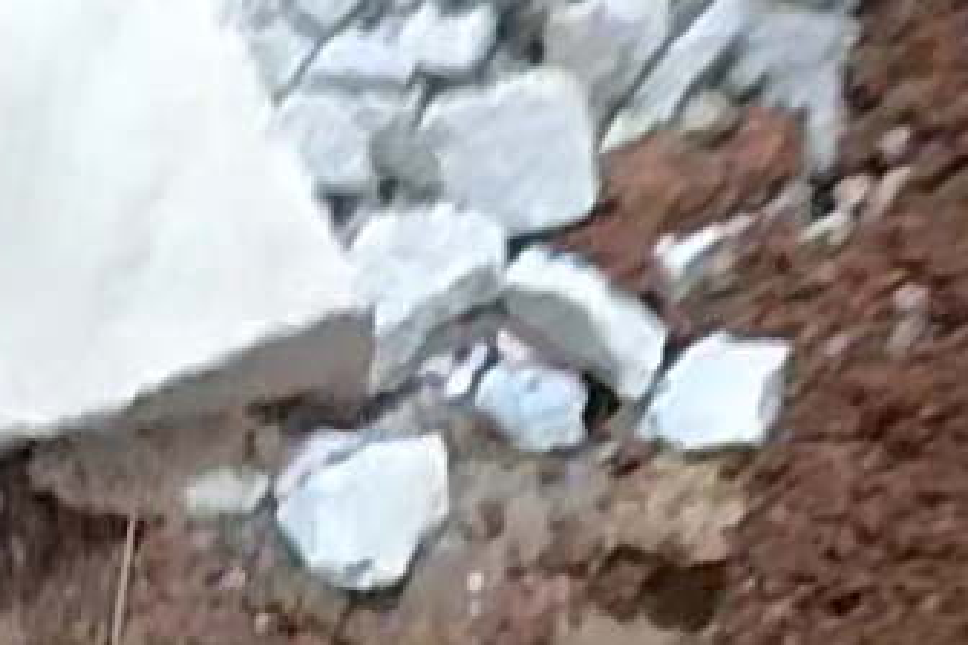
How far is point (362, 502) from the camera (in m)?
0.862
